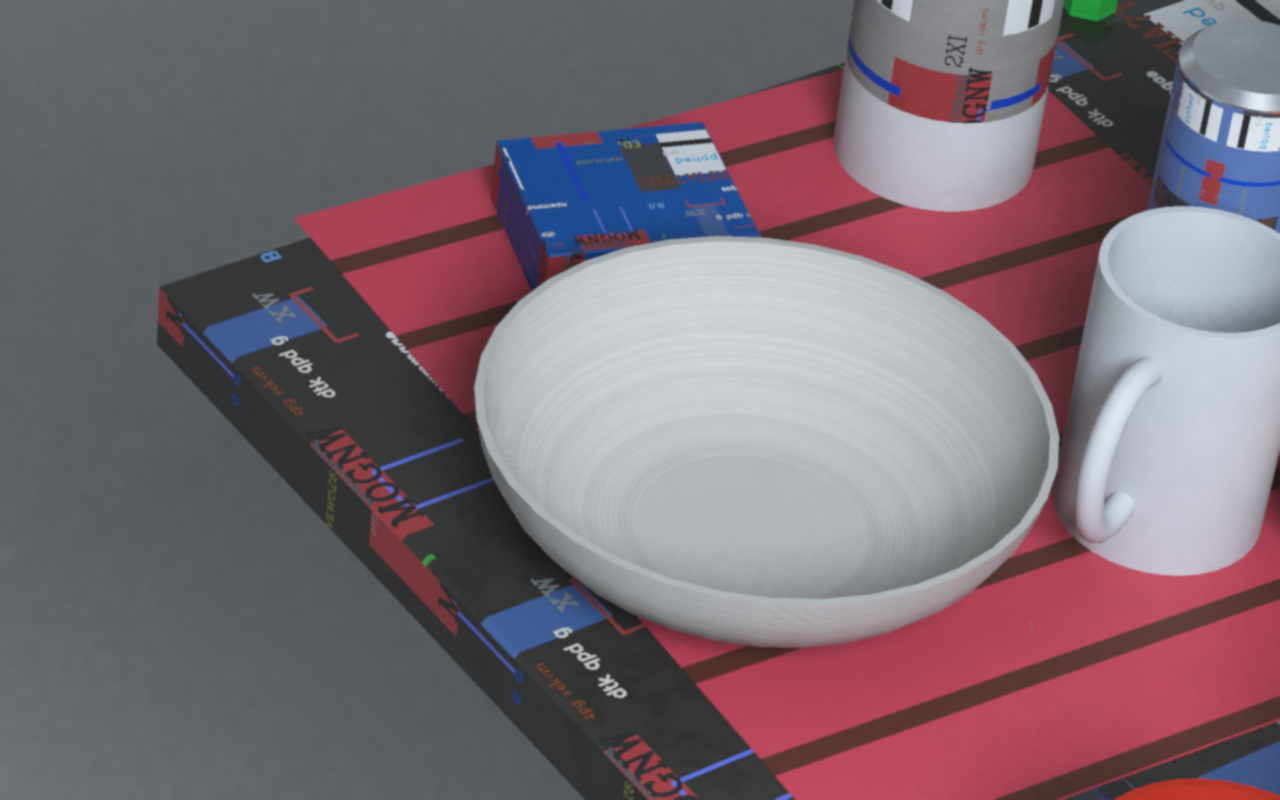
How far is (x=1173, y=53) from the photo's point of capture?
6.074ft

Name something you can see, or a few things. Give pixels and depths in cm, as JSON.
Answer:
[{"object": "mug", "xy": [1175, 393], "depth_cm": 155.3}]

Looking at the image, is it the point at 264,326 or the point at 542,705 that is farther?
the point at 264,326

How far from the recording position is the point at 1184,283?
5.283 feet

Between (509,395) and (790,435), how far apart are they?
0.11 meters

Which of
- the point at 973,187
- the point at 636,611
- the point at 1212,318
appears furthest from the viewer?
the point at 973,187

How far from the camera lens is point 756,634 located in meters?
1.50

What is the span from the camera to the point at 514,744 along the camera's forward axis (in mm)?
2797

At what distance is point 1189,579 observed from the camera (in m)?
1.60

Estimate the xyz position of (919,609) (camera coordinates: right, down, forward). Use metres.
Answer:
(0.089, 0.067, 1.506)

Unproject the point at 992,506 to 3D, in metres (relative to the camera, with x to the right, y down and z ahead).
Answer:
(0.118, 0.036, 1.581)

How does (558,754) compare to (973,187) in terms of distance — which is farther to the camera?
(973,187)

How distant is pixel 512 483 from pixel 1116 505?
0.21m

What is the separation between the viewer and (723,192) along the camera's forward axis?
5.581 ft

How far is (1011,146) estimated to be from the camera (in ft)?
5.72

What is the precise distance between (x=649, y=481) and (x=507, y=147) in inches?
6.54

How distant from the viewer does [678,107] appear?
10.927 feet

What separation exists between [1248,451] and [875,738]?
0.17m
